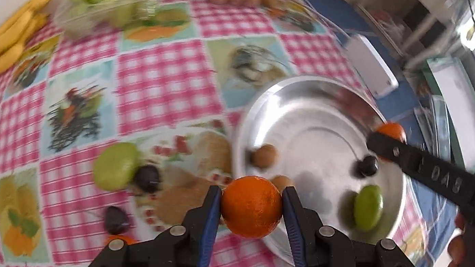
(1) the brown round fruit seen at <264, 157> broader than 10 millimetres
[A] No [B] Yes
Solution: [B] Yes
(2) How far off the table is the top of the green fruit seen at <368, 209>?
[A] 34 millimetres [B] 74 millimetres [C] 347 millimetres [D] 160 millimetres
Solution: [A] 34 millimetres
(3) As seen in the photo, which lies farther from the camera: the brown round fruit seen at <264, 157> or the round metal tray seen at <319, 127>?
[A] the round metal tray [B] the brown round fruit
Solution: [A] the round metal tray
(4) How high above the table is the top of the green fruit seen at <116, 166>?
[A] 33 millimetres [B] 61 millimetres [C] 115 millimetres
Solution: [A] 33 millimetres
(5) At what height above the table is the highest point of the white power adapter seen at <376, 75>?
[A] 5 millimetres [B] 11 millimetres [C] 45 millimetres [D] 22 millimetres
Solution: [C] 45 millimetres
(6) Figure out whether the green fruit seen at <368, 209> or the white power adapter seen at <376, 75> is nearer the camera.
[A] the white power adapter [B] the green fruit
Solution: [B] the green fruit
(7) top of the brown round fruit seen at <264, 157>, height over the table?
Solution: 21 millimetres
